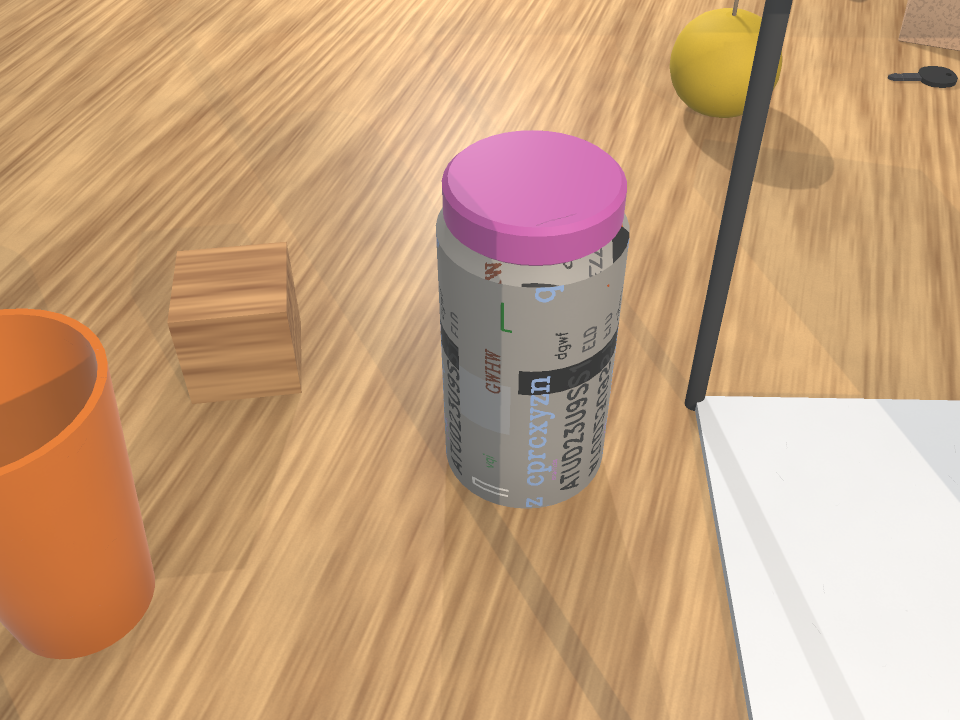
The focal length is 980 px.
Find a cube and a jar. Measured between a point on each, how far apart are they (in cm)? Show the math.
Cube: pixel (236, 322), depth ≈ 41.0 cm
Jar: pixel (529, 312), depth ≈ 31.7 cm
Difference in the image plane ≈ 11.8 cm
Depth difference = 41.0 - 31.7 = 9.3 cm
Distance = sqrt(difference in the image plane^2 + depth difference^2) = sqrt(11.8^2 + 9.3^2) = 15.0 cm
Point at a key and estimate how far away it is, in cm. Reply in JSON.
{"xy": [929, 76], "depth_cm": 64.6}
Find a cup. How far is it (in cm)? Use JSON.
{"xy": [65, 493], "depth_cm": 28.9}
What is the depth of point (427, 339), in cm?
46.9
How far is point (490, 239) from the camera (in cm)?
30.5
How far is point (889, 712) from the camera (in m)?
0.327
